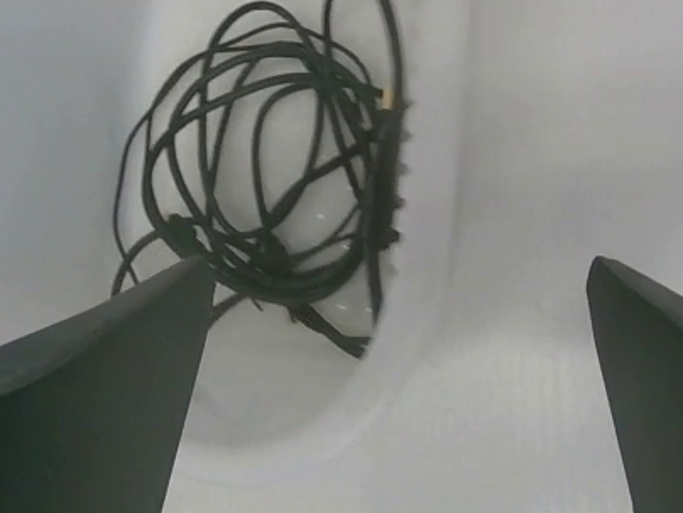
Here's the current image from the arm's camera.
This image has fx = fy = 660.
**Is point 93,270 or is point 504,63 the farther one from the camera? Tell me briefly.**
Looks like point 93,270.

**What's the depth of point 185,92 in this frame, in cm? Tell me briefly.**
It's roughly 41.1 cm from the lens.

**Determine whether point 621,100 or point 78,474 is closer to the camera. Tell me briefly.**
Point 78,474 is closer.

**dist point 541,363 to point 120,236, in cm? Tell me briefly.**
Roughly 28.3 cm.

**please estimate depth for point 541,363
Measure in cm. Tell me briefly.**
The depth is 34.7 cm.

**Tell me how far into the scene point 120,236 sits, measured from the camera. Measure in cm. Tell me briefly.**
45.3 cm, roughly.

